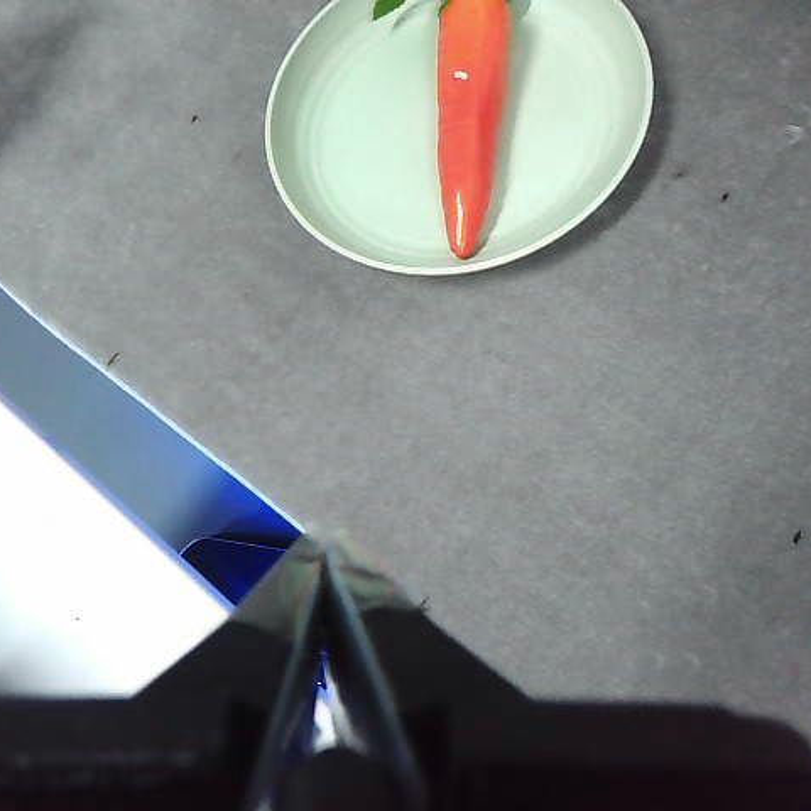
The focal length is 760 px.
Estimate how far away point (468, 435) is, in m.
0.368
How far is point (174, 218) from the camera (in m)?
0.446
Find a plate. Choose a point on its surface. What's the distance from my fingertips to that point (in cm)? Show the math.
Where the fingertips would meet: at (325, 550), depth ≈ 13.4 cm
Plate: at (352, 102), depth ≈ 43.3 cm
Forward = object depth - fingertip depth = 43.3 - 13.4 = 29.9 cm
Right of the fingertips ≈ 1.5 cm
Down from the fingertips ≈ -19.7 cm
Total distance = sqrt(forward^2 + right^2 + down^2) = sqrt(29.9^2 + 1.5^2 + (-19.7)^2) = 35.8 cm
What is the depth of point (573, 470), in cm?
35.1
